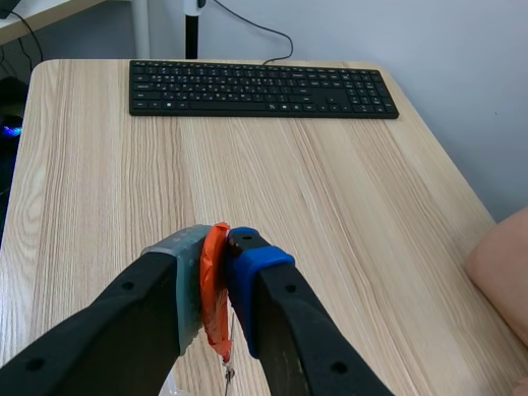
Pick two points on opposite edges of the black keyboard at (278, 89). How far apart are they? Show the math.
Physical span ≈ 40.6 cm
Opposite edges: (129, 88), (387, 91)
Apparent span = √((387 − 129)² + (91 − 88)²) = 258 px
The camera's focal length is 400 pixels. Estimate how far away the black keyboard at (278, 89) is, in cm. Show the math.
Distance = focal length × physical span ÷ apparent span = 400 × 40.6 ÷ 258 = 62.9 cm
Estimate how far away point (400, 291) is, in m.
0.44
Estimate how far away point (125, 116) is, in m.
0.55
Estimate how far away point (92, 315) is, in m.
0.08
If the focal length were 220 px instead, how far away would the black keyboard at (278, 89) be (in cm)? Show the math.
Distance = focal length × physical span ÷ apparent span = 220 × 40.6 ÷ 258 = 34.6 cm
